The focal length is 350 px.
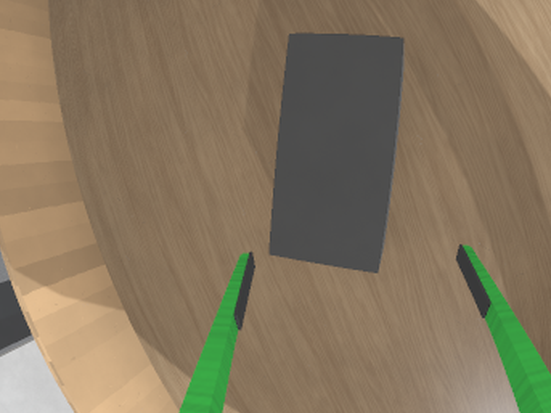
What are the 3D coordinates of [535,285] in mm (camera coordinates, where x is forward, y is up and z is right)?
(232, -71, 222)

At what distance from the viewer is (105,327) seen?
39.6 cm

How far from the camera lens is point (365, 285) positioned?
0.943 ft

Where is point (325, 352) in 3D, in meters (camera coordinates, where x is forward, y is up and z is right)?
(0.311, -0.142, 0.045)

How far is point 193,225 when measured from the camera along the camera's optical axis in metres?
0.341

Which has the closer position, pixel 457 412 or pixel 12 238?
pixel 457 412

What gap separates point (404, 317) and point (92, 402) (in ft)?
1.195

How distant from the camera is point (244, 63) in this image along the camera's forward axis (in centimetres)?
29.8

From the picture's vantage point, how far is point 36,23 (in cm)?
40.7

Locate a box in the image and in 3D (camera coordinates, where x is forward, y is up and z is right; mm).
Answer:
(336,148), at (211, 36, 38)

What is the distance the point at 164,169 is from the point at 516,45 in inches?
13.77

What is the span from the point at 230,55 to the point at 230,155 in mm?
95

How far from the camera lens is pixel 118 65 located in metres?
0.354

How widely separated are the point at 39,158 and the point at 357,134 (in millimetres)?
407

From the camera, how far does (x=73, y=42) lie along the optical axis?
38.2 cm

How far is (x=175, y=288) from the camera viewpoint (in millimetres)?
363
